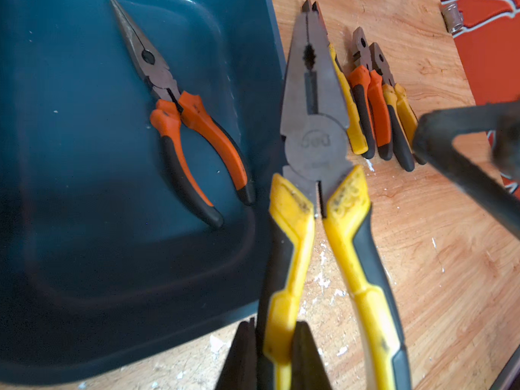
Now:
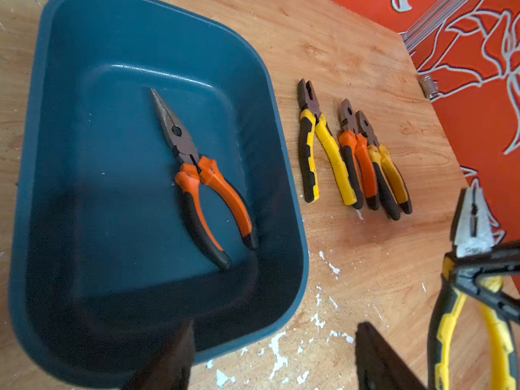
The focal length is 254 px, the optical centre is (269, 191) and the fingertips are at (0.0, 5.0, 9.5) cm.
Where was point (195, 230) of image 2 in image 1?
[178, 183]
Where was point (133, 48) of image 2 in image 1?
out of view
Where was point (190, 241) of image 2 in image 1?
[172, 195]
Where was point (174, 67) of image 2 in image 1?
out of view
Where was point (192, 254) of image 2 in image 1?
[175, 210]
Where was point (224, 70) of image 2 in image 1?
out of view
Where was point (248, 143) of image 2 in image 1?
[242, 77]
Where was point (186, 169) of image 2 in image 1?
[163, 107]
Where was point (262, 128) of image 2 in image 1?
[258, 58]
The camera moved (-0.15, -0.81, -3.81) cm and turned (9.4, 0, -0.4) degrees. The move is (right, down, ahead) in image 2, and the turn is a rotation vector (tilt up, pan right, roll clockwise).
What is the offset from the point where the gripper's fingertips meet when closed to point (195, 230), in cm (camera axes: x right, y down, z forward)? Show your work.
Match in image 1: (178, 183)
Lens distortion: small
With the camera's turn undone = (178, 183) rotated by (-9.4, 0, 0.4) degrees = (177, 224)
Parallax in x = 177 - 195 = -18 px
Pixels from centre = 177 - 269 = -92 px
Depth = (focal length × move right - pixels from centre × move ahead) / parallax = (254 × (-0.15) - (-92) × (-3.81)) / (-18) = (-38.1 - 350.52) / (-18) = -388.62 / (-18) = 21.6 cm
Right of the camera ≈ -6.3 cm
Down from the camera ≈ 3.1 cm
Offset = (right, down, depth) - fingertips = (-6.3, 3.1, 21.6) - (0.0, 5.0, 9.5) = (-6.3, -1.9, 12.1) cm
Would closing now pinch that exact spot? no
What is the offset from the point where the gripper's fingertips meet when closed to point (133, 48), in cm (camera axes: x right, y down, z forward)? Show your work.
Match in image 1: out of view, so can't triangulate
Depth ≈ 22.8 cm
Right of the camera ≈ -12.2 cm
Down from the camera ≈ -12.0 cm
Offset = (right, down, depth) - fingertips = (-12.2, -12.0, 22.8) - (0.0, 5.0, 9.5) = (-12.2, -17.0, 13.3) cm
Would closing now pinch that exact spot? no
